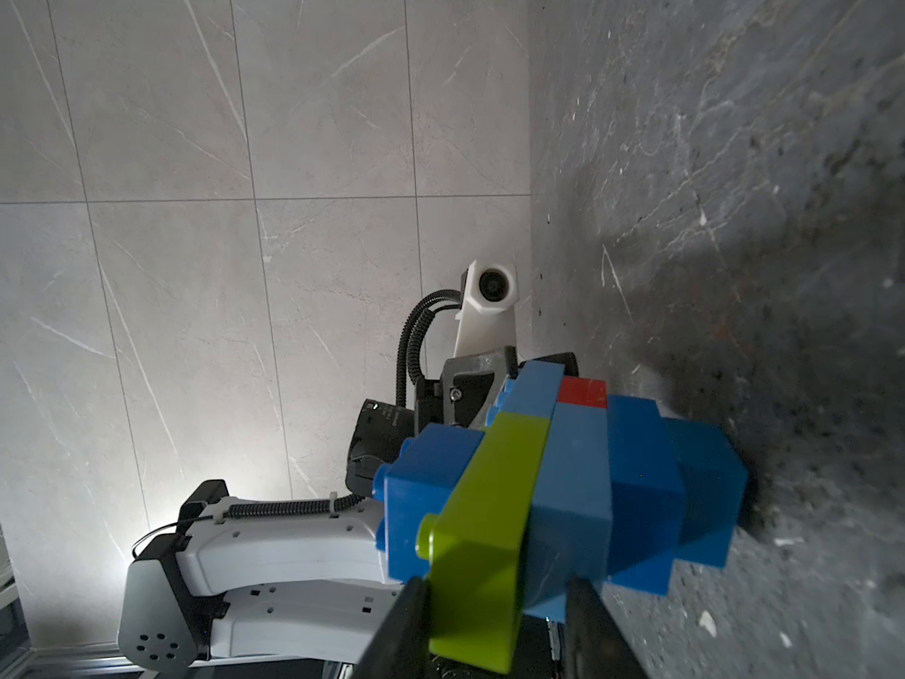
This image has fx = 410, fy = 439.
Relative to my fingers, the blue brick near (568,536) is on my right.
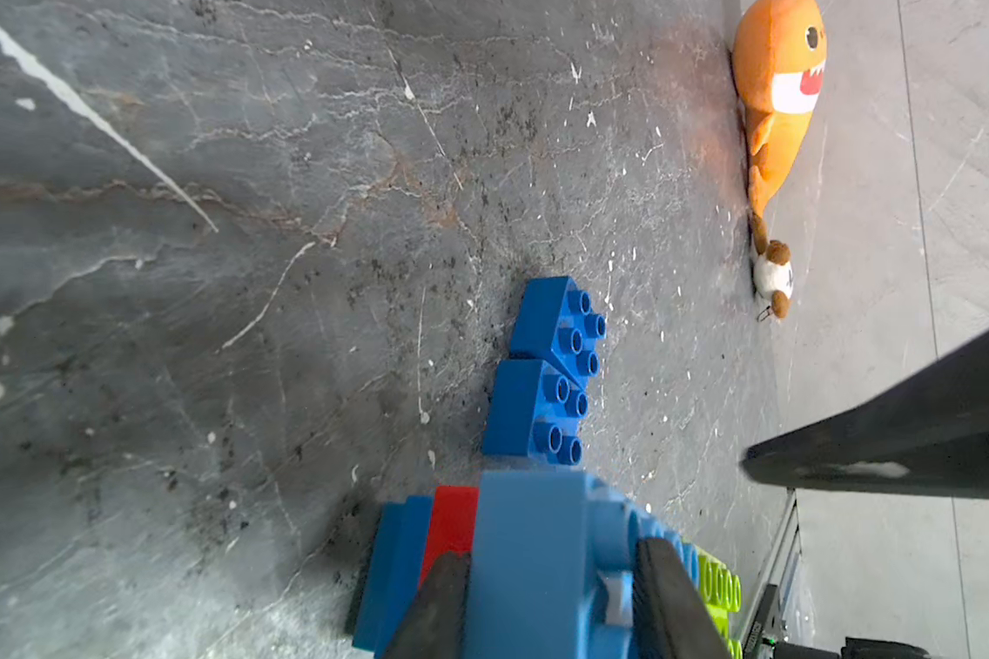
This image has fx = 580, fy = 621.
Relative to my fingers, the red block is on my left.
